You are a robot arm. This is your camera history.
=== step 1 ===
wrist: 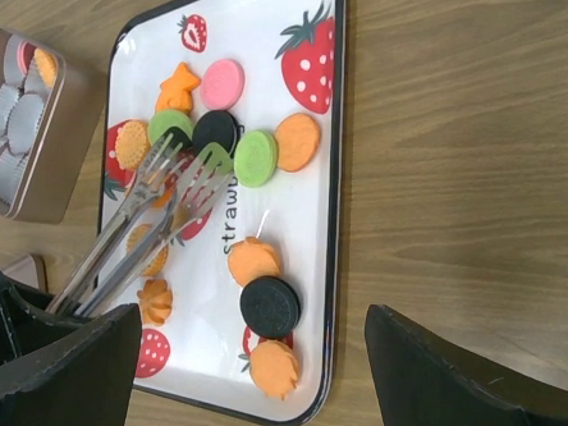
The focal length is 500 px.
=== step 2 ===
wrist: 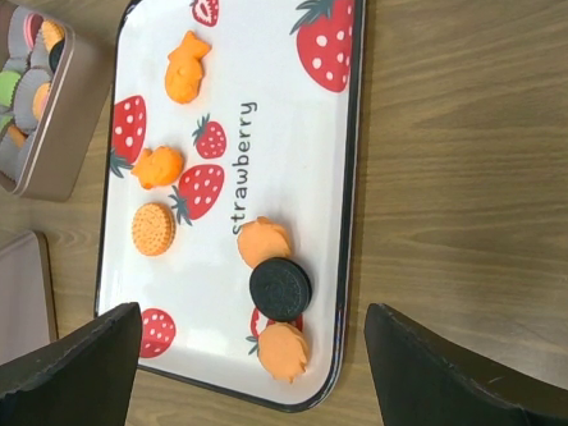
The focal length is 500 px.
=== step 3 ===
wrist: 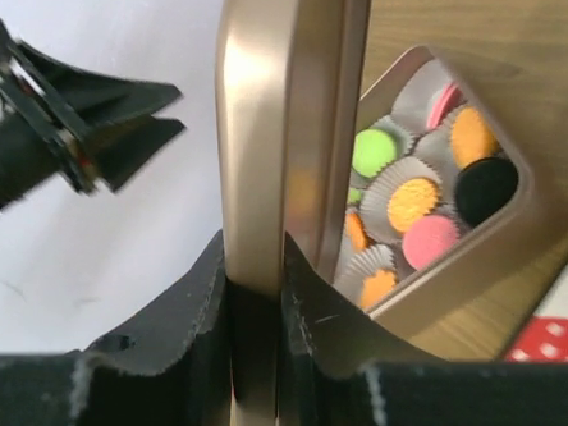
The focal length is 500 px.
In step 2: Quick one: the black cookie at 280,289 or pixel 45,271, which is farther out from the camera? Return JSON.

{"result": "pixel 45,271"}

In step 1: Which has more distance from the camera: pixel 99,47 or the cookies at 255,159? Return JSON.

{"result": "pixel 99,47"}

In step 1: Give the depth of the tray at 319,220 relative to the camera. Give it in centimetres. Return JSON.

{"result_cm": 36.2}

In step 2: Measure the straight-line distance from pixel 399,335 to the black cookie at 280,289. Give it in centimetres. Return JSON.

{"result_cm": 23.3}

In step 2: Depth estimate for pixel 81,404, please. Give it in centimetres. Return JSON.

{"result_cm": 9.5}

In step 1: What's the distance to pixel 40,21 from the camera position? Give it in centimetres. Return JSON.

{"result_cm": 63.5}

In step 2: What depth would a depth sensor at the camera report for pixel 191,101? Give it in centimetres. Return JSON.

{"result_cm": 44.4}

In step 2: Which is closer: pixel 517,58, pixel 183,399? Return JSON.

{"result": "pixel 517,58"}

